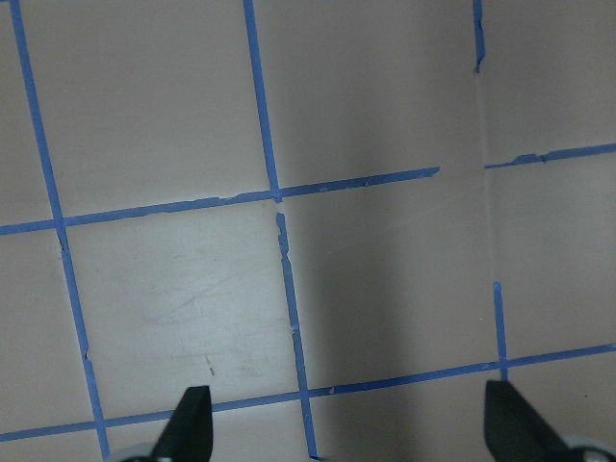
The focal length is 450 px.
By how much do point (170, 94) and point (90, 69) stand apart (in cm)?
8.6

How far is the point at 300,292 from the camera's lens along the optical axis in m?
0.514

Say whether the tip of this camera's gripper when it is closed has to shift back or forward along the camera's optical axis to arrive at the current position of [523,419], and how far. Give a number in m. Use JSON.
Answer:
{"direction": "back", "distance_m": 0.040}

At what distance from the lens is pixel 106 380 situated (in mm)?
517

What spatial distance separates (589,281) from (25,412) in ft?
2.231

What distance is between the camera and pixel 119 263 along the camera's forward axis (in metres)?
0.500

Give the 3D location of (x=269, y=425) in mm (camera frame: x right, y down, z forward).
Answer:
(-49, 231, 533)

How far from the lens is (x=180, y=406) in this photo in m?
0.129

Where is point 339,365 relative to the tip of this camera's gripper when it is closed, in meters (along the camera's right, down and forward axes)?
(0.021, 0.099, 0.367)

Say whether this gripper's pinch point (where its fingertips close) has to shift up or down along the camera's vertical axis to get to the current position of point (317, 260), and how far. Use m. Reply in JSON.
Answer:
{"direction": "up", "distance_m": 0.026}

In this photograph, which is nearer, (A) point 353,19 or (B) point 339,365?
(A) point 353,19

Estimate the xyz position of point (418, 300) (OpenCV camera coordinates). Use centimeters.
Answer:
(12.6, 7.9, 52.2)

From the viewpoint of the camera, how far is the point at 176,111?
481mm

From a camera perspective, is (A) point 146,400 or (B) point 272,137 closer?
(B) point 272,137

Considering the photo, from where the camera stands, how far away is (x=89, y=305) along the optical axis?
505 mm

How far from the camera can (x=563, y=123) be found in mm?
502

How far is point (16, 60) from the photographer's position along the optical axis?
1.532 feet

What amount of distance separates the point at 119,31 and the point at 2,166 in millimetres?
193

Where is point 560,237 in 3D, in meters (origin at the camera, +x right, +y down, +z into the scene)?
(0.291, 0.005, 0.520)

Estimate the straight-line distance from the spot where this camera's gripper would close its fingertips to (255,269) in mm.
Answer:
356

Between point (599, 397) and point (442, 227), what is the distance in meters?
0.297

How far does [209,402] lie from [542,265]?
1.600 feet

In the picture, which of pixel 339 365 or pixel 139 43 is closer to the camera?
pixel 139 43

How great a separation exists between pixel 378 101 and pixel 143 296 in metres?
0.342

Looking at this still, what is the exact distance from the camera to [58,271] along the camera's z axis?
0.498 m
